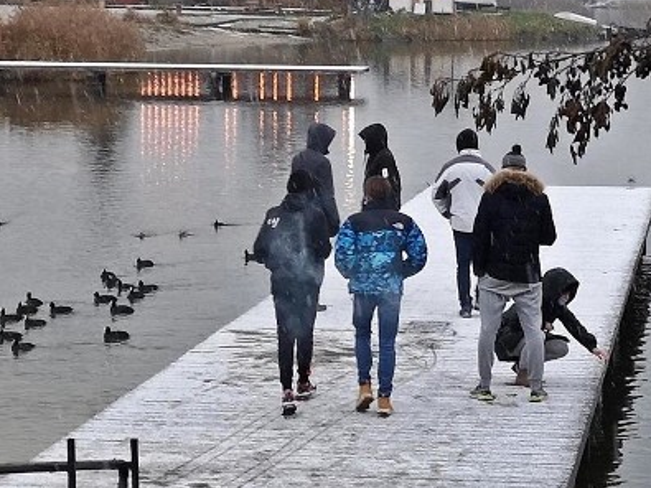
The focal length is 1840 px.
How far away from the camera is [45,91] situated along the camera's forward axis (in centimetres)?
5993

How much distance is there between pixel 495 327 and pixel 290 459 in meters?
2.19

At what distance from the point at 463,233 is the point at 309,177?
3.97 m

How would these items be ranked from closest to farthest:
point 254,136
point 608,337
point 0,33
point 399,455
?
1. point 399,455
2. point 608,337
3. point 254,136
4. point 0,33

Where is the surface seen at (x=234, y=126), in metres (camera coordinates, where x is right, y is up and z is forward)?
(-2.39, 3.11, 48.79)

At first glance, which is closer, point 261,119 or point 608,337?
point 608,337

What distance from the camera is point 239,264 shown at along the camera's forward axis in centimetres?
2632

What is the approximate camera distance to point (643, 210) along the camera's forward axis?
27.0m

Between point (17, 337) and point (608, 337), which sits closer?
point (608, 337)

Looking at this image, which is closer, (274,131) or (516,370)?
(516,370)

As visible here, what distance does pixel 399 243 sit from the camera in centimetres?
1314

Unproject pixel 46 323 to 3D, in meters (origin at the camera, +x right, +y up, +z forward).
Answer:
(-3.25, -0.93, 21.63)

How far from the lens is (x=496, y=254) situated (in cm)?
1342

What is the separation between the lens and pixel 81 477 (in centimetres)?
1230

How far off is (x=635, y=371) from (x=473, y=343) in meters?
3.42

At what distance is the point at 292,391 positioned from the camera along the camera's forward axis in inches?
547

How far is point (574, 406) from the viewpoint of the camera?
14.0 metres

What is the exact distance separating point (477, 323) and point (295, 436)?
4.60m

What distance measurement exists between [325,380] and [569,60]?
7.63 metres

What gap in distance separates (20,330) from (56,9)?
45.7 metres

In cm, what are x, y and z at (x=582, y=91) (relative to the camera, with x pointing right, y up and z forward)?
(106, 63, 757)

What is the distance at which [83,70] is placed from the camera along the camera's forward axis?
193 ft

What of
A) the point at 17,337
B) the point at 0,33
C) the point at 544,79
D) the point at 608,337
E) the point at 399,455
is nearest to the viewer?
the point at 544,79
